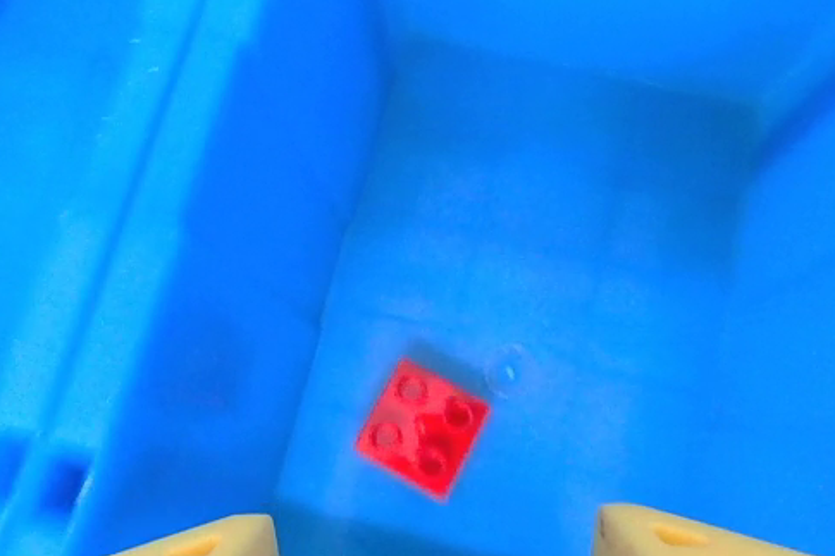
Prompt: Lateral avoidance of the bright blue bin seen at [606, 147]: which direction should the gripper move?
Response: left

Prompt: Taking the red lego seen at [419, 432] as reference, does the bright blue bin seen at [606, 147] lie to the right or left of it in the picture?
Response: right

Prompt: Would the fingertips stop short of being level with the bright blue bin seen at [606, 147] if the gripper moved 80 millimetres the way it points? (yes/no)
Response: yes

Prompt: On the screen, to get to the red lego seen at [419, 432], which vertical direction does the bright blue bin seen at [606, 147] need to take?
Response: down

